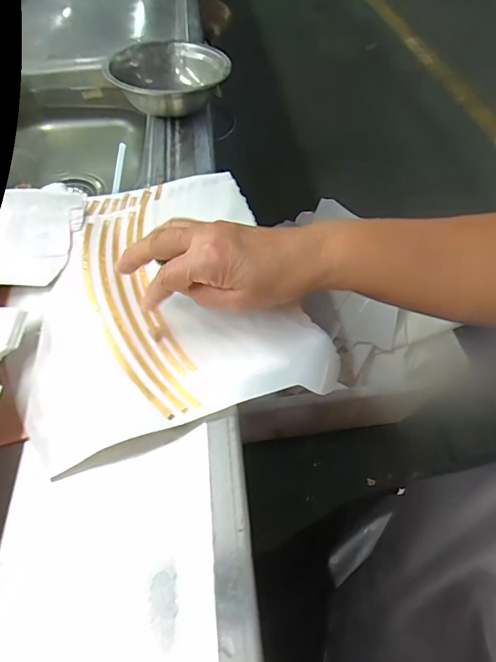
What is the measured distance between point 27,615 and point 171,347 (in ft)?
0.637

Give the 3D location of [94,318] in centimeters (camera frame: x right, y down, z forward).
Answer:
(-12.7, -1.1, 34.1)

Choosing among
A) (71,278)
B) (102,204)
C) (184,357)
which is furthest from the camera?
(102,204)

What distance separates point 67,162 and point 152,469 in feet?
2.169

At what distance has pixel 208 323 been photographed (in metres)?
0.343

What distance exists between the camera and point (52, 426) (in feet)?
0.980

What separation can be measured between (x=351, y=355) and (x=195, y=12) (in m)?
0.803

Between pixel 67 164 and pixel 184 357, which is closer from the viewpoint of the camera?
pixel 184 357

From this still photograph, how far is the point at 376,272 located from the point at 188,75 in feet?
1.599

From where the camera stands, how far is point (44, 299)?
1.189ft

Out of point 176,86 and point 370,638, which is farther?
point 176,86

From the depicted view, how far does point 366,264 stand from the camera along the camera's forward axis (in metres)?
0.284

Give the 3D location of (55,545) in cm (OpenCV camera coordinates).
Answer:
(-12.8, 14.3, 27.4)

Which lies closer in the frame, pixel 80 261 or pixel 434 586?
pixel 434 586

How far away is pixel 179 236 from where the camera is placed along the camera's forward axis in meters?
0.296

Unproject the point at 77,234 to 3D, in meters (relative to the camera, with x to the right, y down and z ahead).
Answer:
(-0.167, -0.094, 0.403)

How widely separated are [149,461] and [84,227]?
244 mm

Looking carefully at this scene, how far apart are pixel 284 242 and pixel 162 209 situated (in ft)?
0.640

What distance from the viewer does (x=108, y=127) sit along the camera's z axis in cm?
70.4

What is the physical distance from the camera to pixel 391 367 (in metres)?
0.918

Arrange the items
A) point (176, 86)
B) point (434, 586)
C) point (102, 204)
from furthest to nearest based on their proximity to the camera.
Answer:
point (176, 86)
point (102, 204)
point (434, 586)

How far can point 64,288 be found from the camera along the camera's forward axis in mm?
365

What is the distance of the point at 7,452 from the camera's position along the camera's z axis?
29.3 centimetres
